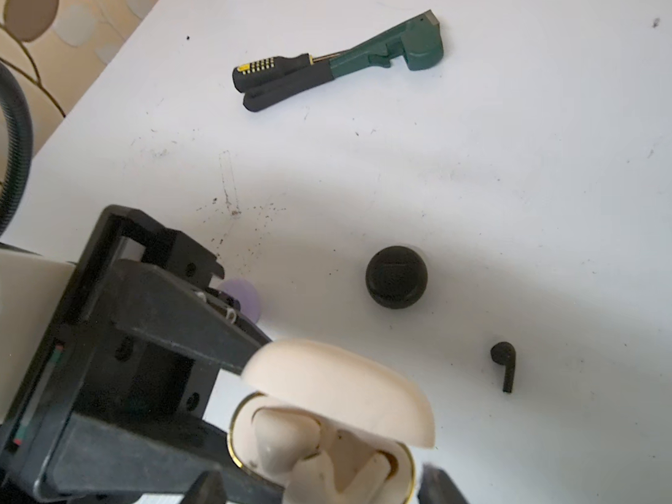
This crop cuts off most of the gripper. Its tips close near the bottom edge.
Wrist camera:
**Question:** What's the left/right, up/down, in/out move that gets the jaws onto the charging case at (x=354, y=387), in millimetres?
**Answer:** right 10 mm, up 14 mm and forward 17 mm

